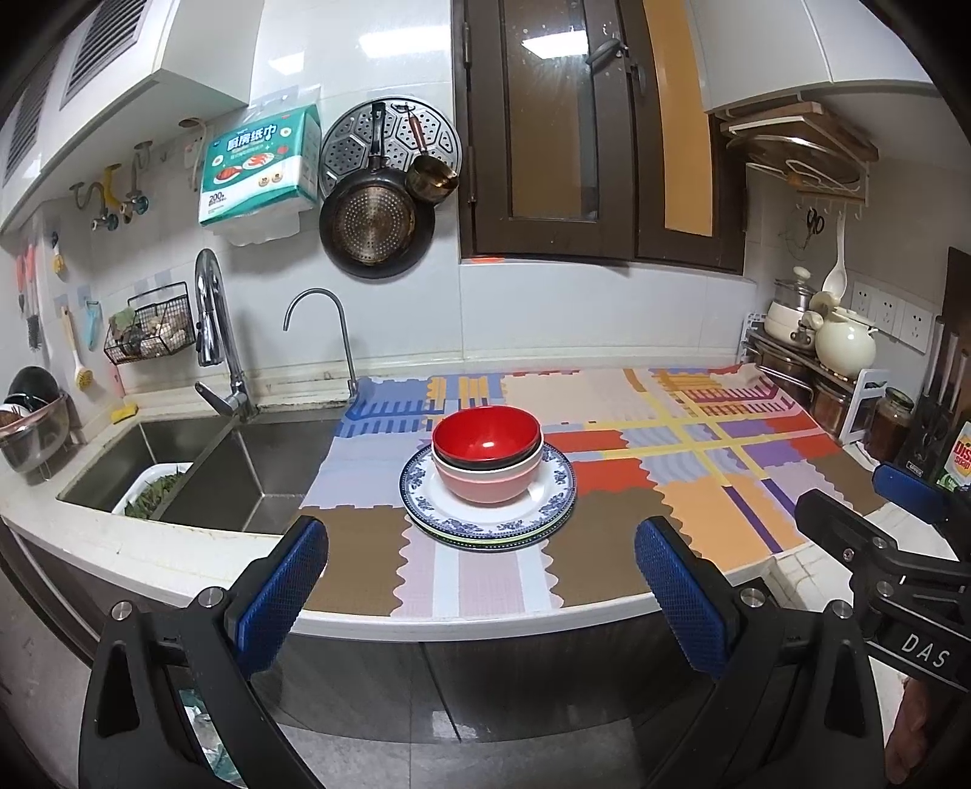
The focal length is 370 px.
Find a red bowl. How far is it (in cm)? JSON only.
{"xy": [485, 433], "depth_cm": 45.8}
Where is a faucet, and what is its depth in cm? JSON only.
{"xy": [215, 338], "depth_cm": 45.3}
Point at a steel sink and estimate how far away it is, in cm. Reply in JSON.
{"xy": [201, 467], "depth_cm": 55.1}
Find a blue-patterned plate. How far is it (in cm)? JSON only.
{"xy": [548, 492], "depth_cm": 43.1}
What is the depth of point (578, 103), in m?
0.576
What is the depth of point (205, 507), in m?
0.544
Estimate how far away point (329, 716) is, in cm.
45.1
